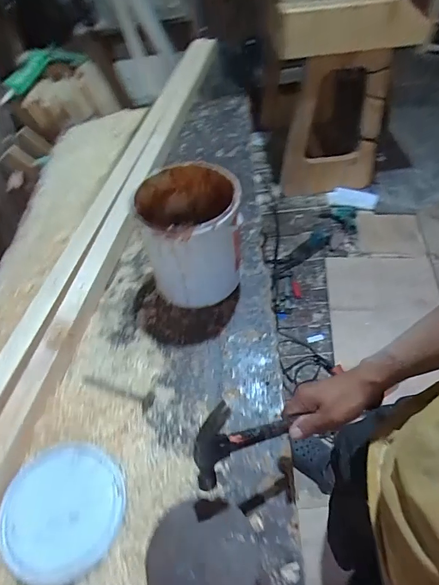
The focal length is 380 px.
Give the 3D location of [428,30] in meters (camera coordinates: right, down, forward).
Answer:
(1.190, -1.488, 2.297)

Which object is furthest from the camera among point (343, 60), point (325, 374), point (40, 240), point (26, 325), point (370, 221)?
point (370, 221)

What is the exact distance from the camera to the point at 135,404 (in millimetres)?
597

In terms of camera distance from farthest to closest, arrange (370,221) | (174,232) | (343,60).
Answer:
(370,221), (343,60), (174,232)

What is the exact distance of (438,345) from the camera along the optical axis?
16.92 inches

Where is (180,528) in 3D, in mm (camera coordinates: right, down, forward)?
(-52, 307, 470)

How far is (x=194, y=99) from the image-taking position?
128.0cm

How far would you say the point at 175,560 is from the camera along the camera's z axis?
17.68 inches

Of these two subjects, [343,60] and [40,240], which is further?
[343,60]

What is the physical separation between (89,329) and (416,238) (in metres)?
1.697

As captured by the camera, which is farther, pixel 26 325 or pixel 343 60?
pixel 343 60

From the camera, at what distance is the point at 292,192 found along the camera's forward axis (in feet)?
6.927

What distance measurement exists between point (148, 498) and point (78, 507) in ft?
0.310

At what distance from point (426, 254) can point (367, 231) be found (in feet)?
0.951

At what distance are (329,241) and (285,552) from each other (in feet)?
5.245

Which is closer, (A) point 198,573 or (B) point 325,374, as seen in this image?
(A) point 198,573

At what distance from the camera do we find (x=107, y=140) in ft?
3.873

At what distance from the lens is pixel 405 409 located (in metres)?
0.494

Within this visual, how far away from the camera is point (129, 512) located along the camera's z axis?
49.2 centimetres

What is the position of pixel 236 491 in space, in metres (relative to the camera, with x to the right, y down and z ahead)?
(0.023, 0.280, 0.514)

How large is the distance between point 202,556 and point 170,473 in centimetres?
11.6

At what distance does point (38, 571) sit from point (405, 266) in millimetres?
1746

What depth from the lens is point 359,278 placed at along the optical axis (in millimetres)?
1738
